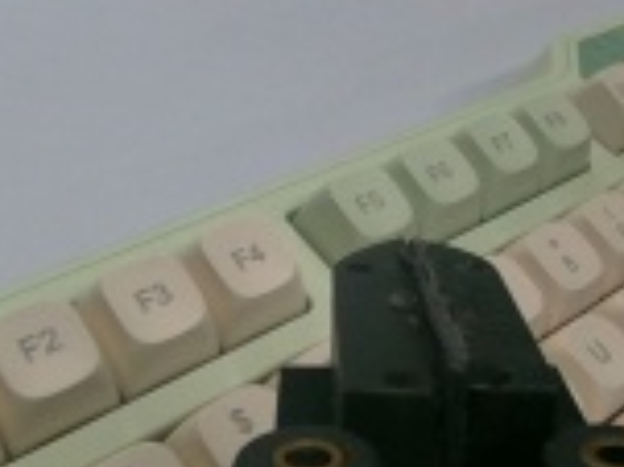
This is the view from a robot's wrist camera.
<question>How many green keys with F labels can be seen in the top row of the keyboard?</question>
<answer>There are four green F keys in the top row.</answer>
<question>is the keyboard at column 59, row 353 behind point column 588, row 51 depth-wise
Answer yes or no.</question>
<answer>no</answer>
<question>Range to point column 266, row 320? I need it in mm.</question>
<answer>148 mm</answer>
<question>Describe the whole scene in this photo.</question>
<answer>A pale green keyboard with cream and green keys lies at an angle on a plain bluish-grey surface. A black gripper reaches in from the bottom edge and covers some of the keys. The picture is rather blurry.</answer>
<question>Say which is more distant from the camera: point column 584, row 324 or point column 312, row 142.</question>
<answer>point column 312, row 142</answer>
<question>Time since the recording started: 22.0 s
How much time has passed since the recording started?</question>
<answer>22.0 s</answer>
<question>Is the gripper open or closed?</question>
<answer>The gripper looks closed, with its two black fingers pressed together.</answer>
